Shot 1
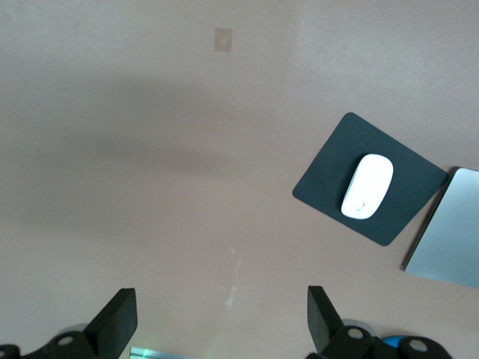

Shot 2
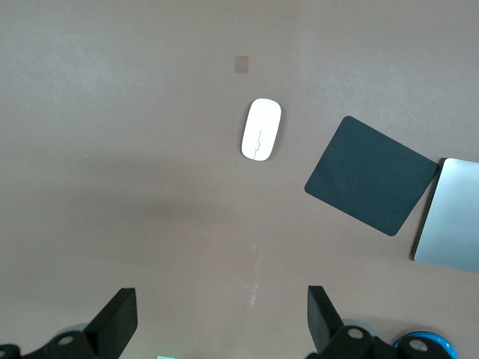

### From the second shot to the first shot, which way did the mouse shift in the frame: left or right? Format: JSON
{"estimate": "right"}

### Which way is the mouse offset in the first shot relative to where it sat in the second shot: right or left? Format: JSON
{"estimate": "right"}

